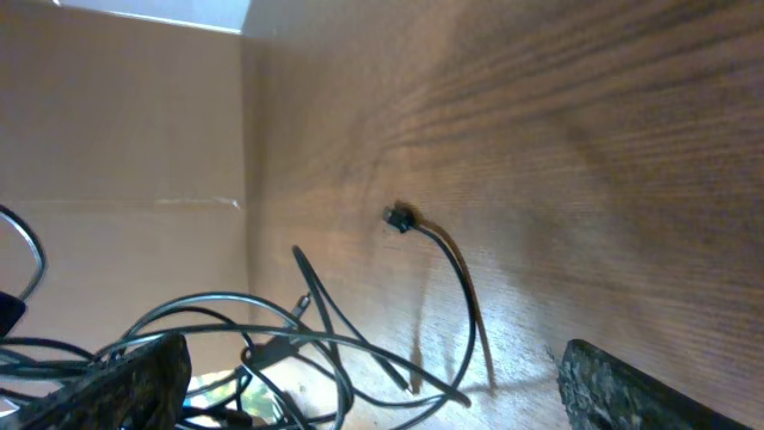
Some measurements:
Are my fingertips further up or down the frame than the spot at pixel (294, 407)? Up.
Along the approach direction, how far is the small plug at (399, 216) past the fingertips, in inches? 7.0 inches.
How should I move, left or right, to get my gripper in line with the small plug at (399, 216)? Right.
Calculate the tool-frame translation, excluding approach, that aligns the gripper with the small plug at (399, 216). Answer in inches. Right by 0.5 inches / down by 1.8 inches.
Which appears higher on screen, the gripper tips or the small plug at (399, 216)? The small plug at (399, 216).
